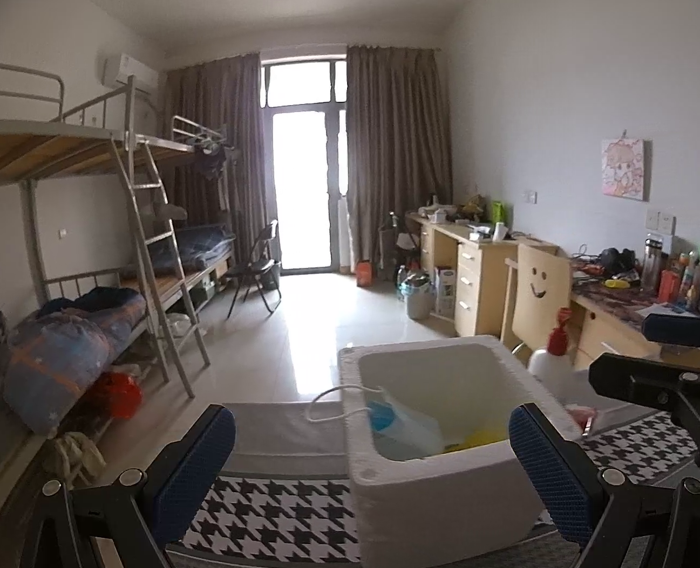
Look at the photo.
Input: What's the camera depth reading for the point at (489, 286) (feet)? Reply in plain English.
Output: Roughly 5.8 ft from the viewpoint.
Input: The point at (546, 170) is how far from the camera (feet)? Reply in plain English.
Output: Depth: 5.8 ft.
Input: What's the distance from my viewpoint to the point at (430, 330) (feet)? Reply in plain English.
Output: 7.9 ft, roughly.
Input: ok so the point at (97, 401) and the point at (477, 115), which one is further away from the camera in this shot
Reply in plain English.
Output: The point at (477, 115) is more distant.
